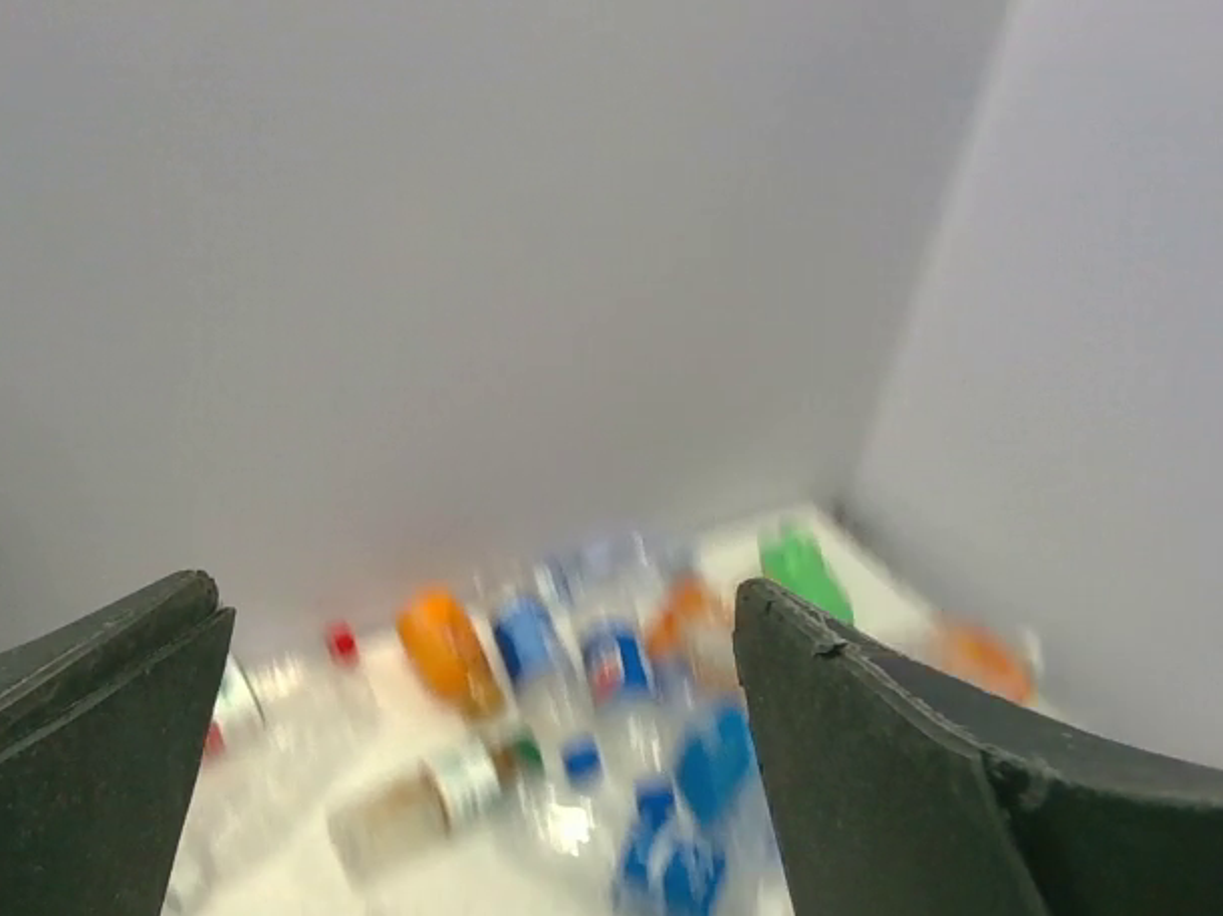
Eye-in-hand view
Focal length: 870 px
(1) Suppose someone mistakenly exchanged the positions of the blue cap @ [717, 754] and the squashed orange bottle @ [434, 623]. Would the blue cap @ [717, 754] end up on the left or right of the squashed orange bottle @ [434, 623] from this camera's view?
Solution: left
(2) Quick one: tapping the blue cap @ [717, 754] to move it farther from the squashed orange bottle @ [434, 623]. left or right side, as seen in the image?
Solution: left
